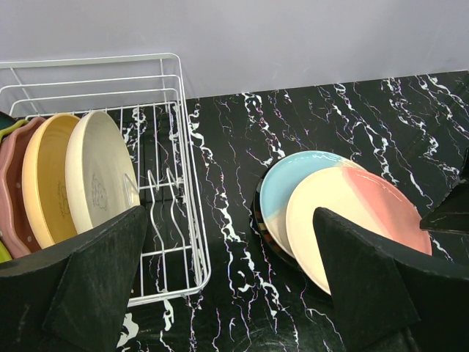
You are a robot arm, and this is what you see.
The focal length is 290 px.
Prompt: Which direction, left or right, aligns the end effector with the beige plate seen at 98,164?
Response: left

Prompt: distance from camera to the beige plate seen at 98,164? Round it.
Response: 34 centimeters

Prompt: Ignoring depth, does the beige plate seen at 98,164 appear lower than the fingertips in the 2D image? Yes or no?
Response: no

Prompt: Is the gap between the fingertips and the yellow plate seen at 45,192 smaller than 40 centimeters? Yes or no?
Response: yes

